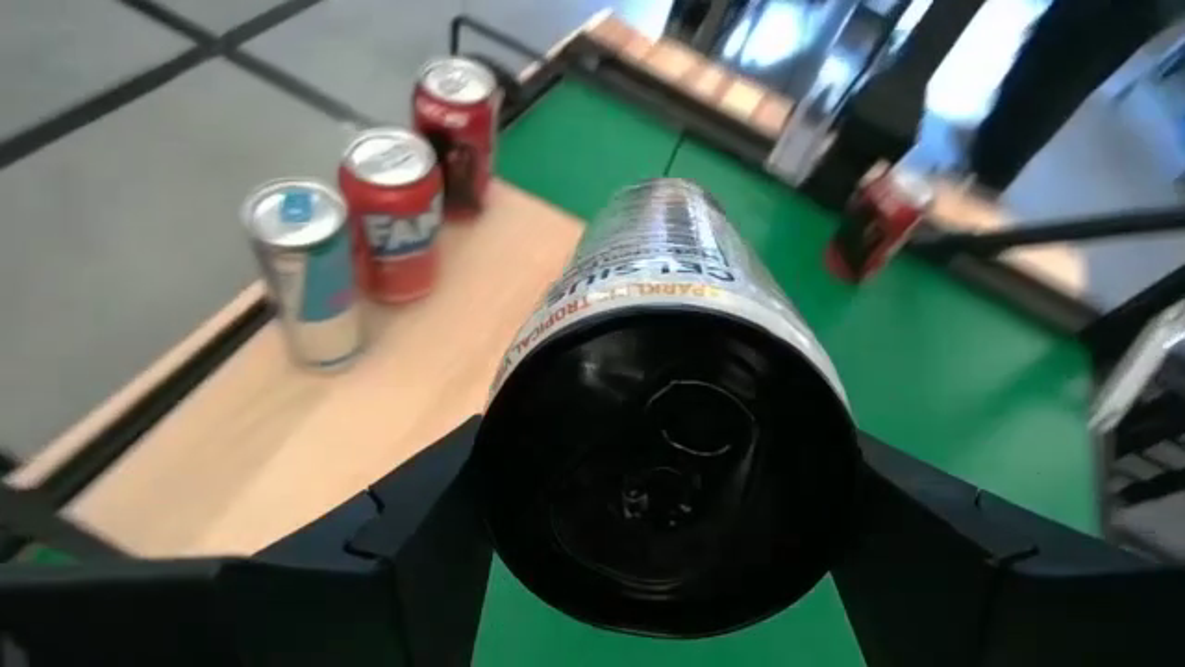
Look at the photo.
What sign is the blue-topped can at (293,210)'s horizontal offset from centre if leftward counts as positive, positive or negative? Format: JSON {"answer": "positive"}
When the red can at (389,173) is dragged toward the photo's centre, which side of it leads, right or left? Format: JSON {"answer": "right"}
